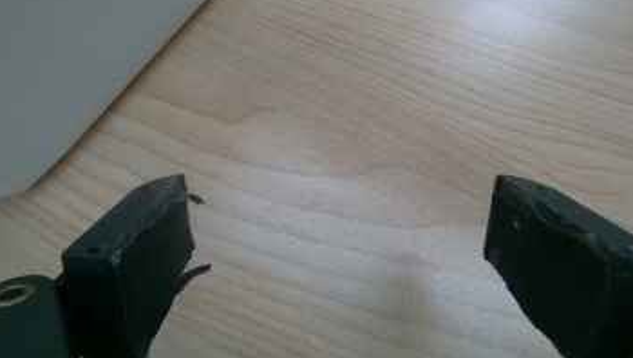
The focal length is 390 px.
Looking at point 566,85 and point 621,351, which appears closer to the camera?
point 621,351

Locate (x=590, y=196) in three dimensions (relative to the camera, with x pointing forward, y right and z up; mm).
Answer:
(149, 103, -6)

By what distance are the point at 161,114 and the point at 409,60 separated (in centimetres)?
10.7

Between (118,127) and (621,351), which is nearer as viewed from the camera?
(621,351)

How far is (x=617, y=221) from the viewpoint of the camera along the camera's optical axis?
14.6cm

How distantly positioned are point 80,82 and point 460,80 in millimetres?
147

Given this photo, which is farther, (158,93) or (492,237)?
(158,93)

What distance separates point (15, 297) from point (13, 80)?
3.12 inches

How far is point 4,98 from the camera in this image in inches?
4.37

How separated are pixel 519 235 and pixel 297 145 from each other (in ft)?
0.298

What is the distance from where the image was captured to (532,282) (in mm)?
80

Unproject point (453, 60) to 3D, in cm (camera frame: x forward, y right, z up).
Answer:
(17.1, 5.9, 5.1)

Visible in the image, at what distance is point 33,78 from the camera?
11.6 centimetres

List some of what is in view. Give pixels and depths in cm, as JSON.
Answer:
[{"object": "tub", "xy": [33, 58], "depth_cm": 11.3}]

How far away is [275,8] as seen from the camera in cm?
18.0

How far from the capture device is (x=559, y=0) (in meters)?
0.185

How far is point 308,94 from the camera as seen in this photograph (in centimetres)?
16.3

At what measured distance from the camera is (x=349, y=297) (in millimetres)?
133
